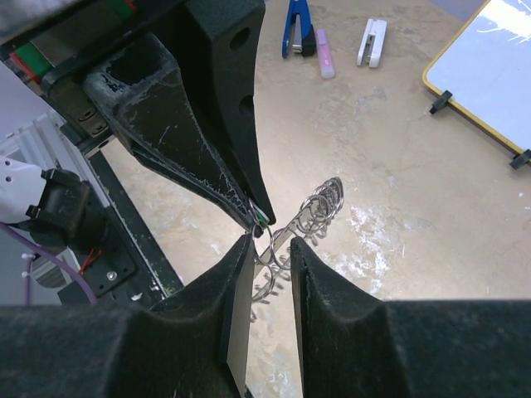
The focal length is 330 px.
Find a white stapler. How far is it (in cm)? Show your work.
Pixel: (375, 29)
Endpoints: (361, 41), (382, 45)
Apparent size = √((382 − 361)² + (45 − 41)²) = 21 px
Physical size ≈ 3.9 cm
Depth = focal length × physical size ÷ apparent size = 330 × 3.9 ÷ 21 = 61.3 cm
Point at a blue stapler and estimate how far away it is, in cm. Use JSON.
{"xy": [303, 45], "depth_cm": 61.8}
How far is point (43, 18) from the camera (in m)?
0.071
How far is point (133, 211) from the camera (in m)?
0.538
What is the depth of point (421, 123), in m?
0.544
